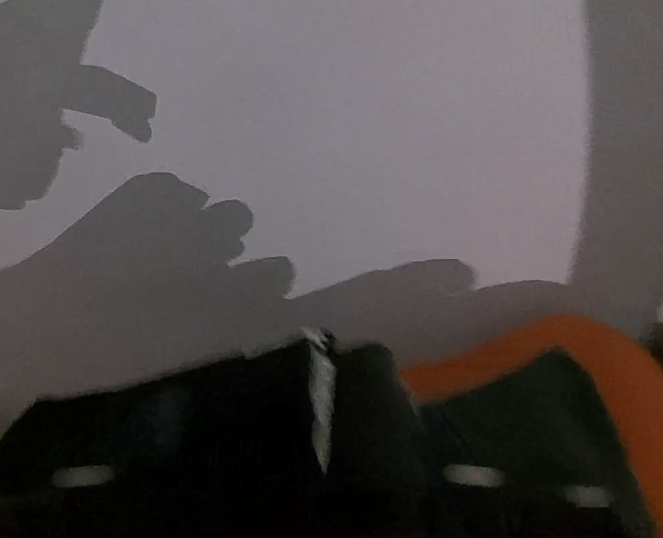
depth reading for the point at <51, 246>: 429 mm.
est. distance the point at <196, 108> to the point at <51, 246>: 265 mm.
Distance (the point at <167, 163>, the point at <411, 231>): 268 mm.
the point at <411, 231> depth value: 450 mm.
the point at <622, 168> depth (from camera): 406 mm.
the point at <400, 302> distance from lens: 511 mm.
